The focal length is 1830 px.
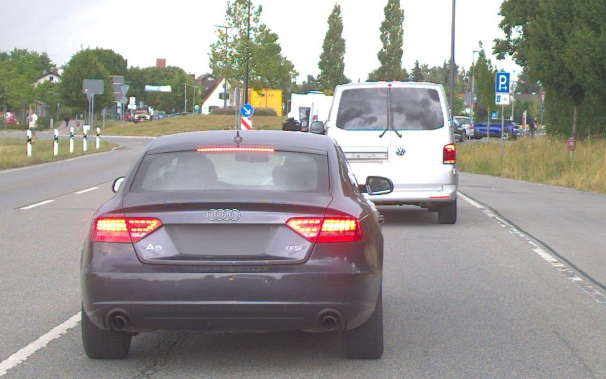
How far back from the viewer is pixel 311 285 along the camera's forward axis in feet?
33.4

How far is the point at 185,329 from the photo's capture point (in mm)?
10275

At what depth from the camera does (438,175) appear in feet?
80.1

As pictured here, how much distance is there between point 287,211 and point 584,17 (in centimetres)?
5618

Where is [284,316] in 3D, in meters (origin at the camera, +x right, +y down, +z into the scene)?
(-0.10, 0.70, 10.24)

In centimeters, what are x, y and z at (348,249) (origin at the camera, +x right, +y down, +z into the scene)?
(26, 34, 1034)

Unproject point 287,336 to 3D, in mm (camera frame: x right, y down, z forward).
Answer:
(-87, 815, 10293)

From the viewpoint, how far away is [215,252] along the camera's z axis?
1027cm

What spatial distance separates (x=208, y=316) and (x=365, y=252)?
0.96 meters

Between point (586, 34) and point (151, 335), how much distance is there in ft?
182

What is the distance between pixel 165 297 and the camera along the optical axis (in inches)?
401

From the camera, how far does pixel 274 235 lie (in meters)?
10.3

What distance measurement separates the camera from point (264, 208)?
10.1 m

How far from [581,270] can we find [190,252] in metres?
8.43

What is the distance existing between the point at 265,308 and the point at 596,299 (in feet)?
18.2

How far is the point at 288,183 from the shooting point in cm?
1063

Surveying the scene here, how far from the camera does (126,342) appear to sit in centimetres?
1082

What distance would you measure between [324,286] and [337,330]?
0.38m
